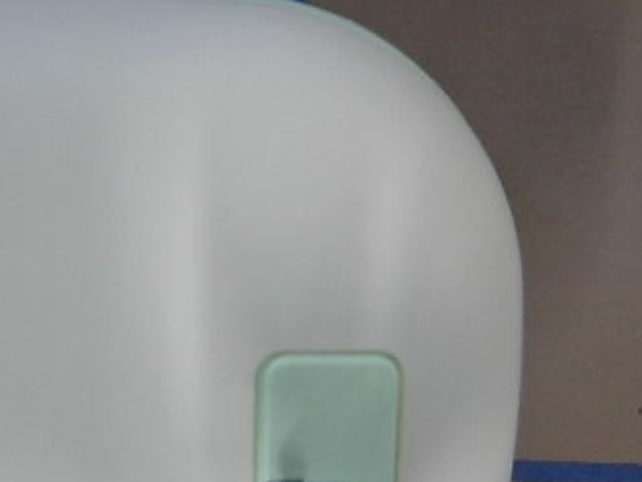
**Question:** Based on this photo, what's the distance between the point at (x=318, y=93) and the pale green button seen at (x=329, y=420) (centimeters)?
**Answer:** Around 5.7 cm, point to point.

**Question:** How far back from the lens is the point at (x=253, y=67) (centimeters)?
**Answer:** The point at (x=253, y=67) sits about 14.6 cm away.

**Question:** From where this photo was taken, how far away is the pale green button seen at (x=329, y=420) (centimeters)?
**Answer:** Estimated at 15.7 cm.

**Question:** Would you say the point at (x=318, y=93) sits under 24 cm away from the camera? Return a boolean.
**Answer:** True

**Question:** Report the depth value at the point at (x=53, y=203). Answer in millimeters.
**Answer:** It's about 144 mm away.

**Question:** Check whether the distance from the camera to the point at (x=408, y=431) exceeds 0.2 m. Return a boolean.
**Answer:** False

